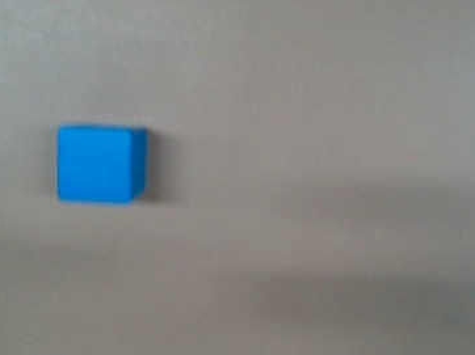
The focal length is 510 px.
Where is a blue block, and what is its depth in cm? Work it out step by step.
Pixel: (101, 160)
Edge pixels: (58, 164), (146, 164)
Size in the image = 146 - 58 = 88 px
Actual size: about 5.8 cm
Depth = focal length * actual size / size in the image = 510 * 5.8 / 88 = 33.6 cm
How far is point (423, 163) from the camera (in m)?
0.38
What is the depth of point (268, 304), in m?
0.39
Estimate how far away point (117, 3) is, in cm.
35.4
